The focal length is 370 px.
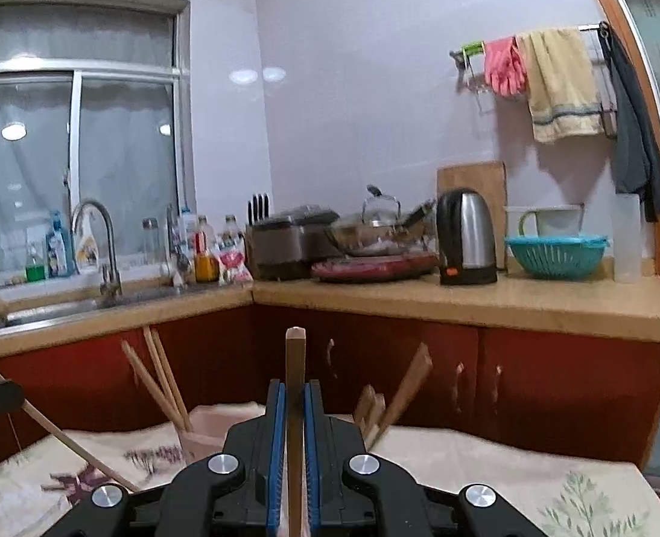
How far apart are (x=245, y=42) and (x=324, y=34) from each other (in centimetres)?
53.7

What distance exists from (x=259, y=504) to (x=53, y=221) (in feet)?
5.013

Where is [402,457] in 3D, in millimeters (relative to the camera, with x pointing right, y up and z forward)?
(116, -284, 509)

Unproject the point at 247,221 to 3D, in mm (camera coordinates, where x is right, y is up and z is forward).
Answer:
(-340, 199, 1518)

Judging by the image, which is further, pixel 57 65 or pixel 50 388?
pixel 57 65

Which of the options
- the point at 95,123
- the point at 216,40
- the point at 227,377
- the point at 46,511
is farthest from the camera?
the point at 216,40

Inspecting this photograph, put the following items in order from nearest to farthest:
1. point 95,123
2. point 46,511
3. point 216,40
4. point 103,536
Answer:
1. point 103,536
2. point 46,511
3. point 95,123
4. point 216,40

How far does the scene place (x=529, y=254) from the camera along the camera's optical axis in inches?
33.01

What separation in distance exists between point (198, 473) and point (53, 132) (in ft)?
6.026

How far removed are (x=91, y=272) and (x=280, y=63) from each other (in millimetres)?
1393

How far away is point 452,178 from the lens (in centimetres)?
120.8

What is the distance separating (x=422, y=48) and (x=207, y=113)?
103.9 cm

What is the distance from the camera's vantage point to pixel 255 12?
1.829 meters

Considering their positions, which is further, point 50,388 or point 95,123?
point 95,123

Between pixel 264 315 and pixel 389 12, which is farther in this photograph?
pixel 389 12

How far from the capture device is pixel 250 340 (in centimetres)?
113.3

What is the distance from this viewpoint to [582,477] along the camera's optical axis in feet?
1.167

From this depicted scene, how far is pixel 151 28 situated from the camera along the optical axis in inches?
62.35

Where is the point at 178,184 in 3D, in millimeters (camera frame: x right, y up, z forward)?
(-722, 419, 1672)

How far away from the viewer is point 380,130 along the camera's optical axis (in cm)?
140.9

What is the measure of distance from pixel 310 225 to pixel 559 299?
0.831 metres

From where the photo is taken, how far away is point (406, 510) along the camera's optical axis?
0.061 m

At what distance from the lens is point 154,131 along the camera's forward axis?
1639 millimetres
